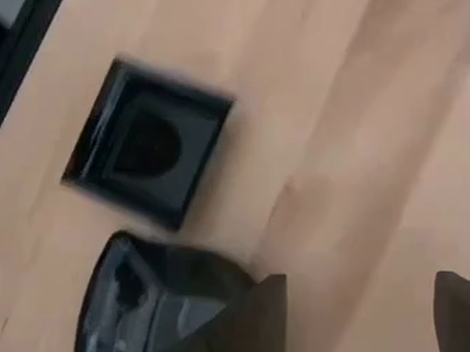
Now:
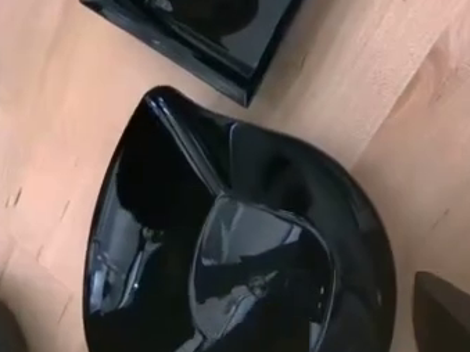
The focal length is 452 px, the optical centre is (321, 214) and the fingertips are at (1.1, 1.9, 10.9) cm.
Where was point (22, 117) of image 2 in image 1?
[9, 263]
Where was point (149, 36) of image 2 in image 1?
[108, 198]
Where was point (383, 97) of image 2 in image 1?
[261, 214]
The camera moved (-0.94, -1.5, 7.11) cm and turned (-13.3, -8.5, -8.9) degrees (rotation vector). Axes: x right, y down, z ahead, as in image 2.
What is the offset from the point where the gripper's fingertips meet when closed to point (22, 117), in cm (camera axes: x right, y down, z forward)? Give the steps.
Match in image 1: (9, 263)
Lens distortion: small
Without the rotation = (9, 263) rotated by (13.3, 8.5, 8.9) degrees = (100, 118)
Parallax in x = 100 - 22 = 78 px
Pixels from centre = 100 - 321 = -221 px
Depth = (focal length * move right - pixels from centre * move ahead) / parallax = (452 * (-0.94) - (-221) * 7.11) / 78 = (-424.88 - (-1571.31)) / 78 = 1146.43 / 78 = 14.7 cm
Right of the camera ~ -9.9 cm
Down from the camera ~ -3.2 cm
From the fingertips = (right, down, depth) - fingertips = (-9.9, -3.2, 14.7) - (1.1, 1.9, 10.9) = (-11.0, -5.1, 3.8) cm
Is that point where the fingertips would close? no
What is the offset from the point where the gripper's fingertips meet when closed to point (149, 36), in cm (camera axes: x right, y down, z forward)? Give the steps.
Match in image 1: (108, 198)
Lens distortion: small
Without the rotation = (108, 198) rotated by (13.3, 8.5, 8.9) degrees = (191, 67)
Parallax in x = 191 - 149 = 42 px
Pixels from centre = 191 - 321 = -130 px
Depth = (focal length * move right - pixels from centre * move ahead) / parallax = (452 * (-0.94) - (-130) * 7.11) / 42 = (-424.88 - (-924.3)) / 42 = 499.42 / 42 = 11.9 cm
Right of the camera = (x - centre x) * depth / focal length = (149 - 321) * 11.9 / 452 = -4.5 cm
Down from the camera = (y - centre y) * depth / focal length = (36 - 214) * 11.9 / 452 = -4.7 cm
From the fingertips = (right, down, depth) - fingertips = (-4.5, -4.7, 11.9) - (1.1, 1.9, 10.9) = (-5.6, -6.6, 1.0) cm
Is that point where the fingertips would close? no
